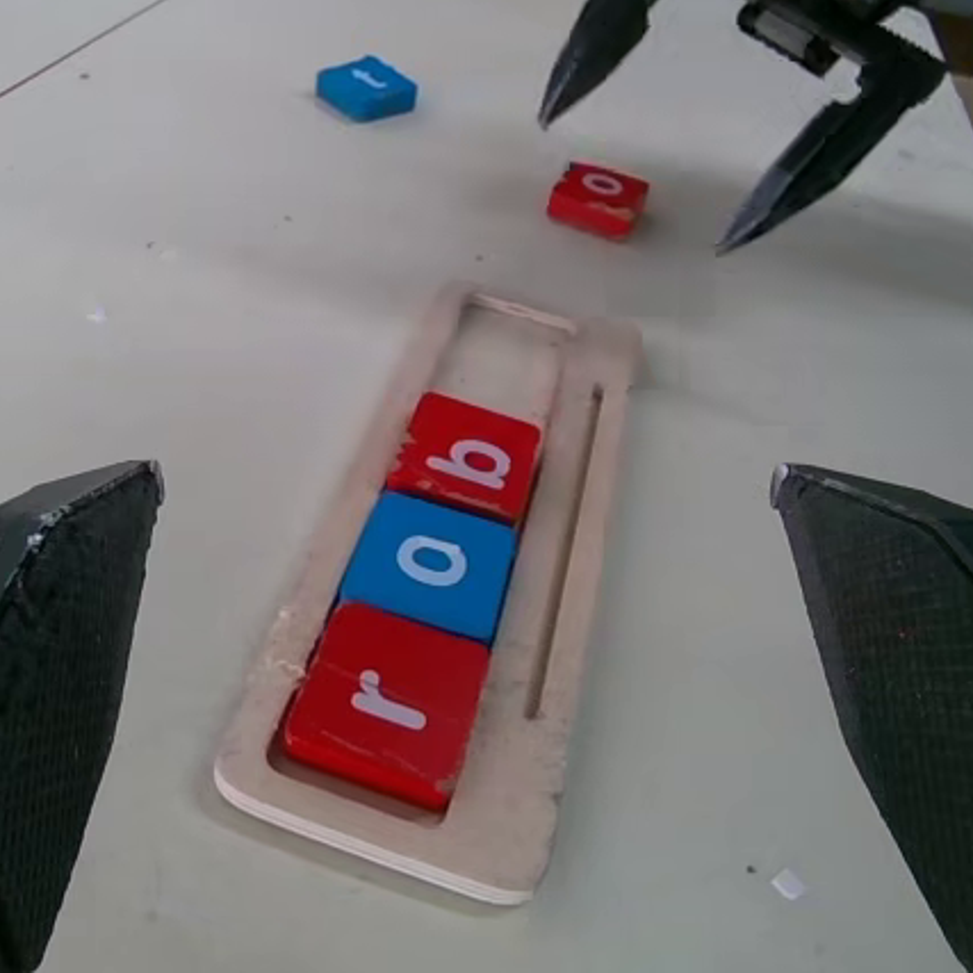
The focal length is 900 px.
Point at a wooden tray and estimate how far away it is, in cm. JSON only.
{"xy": [552, 370], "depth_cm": 24.5}
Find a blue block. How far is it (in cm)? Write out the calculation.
Location: (436, 563)
Opposite edges: (359, 543), (505, 586)
Size in pixels = √((505 − 359)² + (586 − 543)²) = 152 px
Physical size ≈ 3.1 cm
Depth = focal length × physical size ÷ size in pixels = 900 × 3.1 ÷ 152 = 18.4 cm
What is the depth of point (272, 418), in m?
0.214
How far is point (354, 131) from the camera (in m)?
0.336
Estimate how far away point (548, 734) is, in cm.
16.5
